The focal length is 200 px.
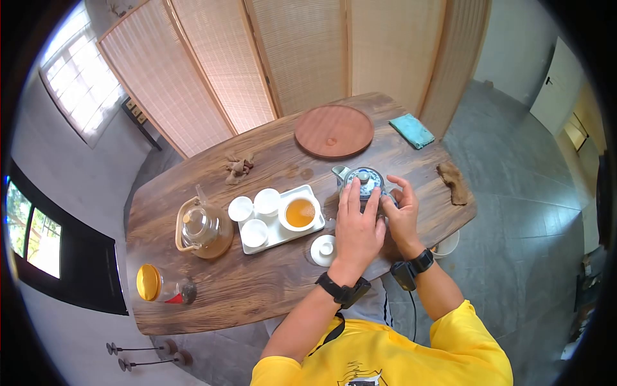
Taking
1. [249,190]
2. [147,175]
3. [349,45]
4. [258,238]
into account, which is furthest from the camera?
[147,175]

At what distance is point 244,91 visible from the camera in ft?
3.177

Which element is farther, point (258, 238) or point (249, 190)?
point (249, 190)

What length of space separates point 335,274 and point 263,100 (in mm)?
991

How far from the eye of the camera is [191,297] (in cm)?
39.6

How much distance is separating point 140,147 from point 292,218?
230.3cm

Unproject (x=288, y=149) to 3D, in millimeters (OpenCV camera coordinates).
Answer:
(-67, -157, 591)

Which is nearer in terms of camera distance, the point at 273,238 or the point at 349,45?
the point at 273,238

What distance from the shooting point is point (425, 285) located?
12.81 inches

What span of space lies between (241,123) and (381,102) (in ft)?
3.250

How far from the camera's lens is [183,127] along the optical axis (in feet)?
3.906

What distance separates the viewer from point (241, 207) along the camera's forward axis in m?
0.453

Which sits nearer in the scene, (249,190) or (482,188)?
(249,190)

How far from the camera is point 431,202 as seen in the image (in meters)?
0.458

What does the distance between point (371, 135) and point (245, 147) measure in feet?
1.335

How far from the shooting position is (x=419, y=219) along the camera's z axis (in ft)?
1.448

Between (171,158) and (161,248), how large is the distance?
1832mm

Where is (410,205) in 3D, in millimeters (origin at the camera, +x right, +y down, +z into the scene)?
(191, 11, 344)

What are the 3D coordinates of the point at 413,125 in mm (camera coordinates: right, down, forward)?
(350, -252, 570)

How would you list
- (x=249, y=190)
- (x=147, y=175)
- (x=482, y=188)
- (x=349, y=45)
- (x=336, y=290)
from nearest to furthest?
(x=336, y=290)
(x=249, y=190)
(x=349, y=45)
(x=482, y=188)
(x=147, y=175)

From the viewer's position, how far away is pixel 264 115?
1.084 m

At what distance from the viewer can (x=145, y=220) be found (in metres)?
0.542

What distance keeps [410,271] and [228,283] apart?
416mm
